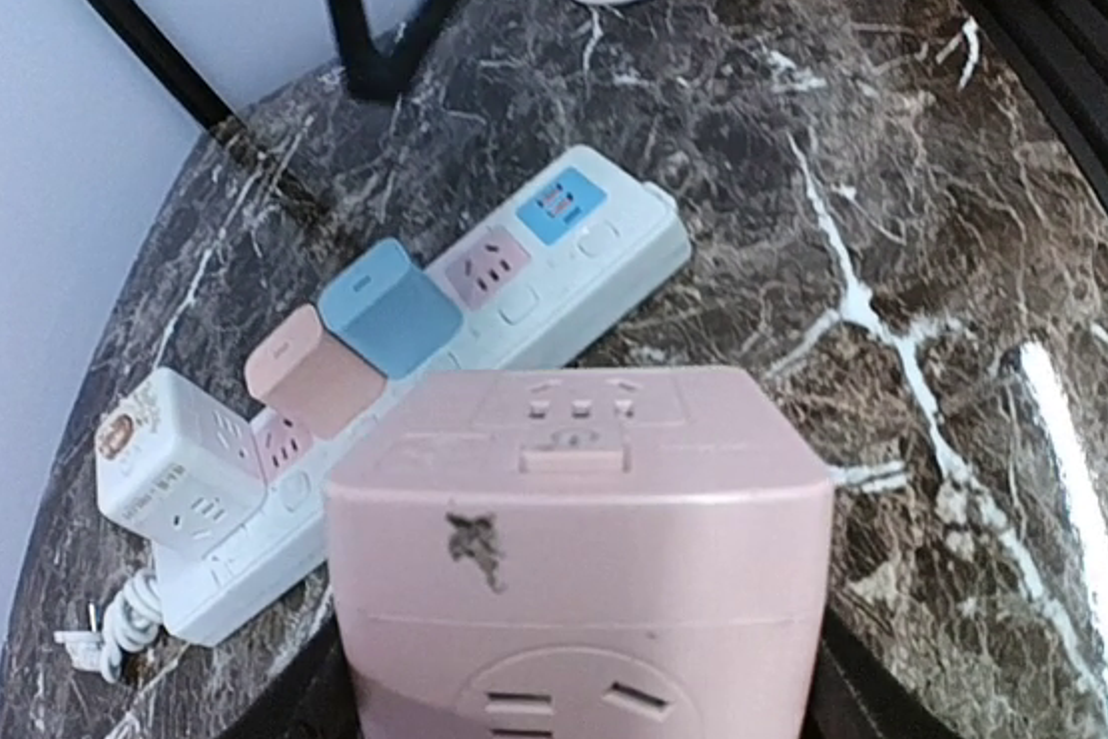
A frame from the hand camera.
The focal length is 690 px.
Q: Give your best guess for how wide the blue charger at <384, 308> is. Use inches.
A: 1.9
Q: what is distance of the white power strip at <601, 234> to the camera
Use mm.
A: 279
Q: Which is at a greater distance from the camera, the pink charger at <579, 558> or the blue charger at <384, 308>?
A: blue charger
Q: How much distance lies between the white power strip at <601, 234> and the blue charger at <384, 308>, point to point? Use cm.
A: 9.2
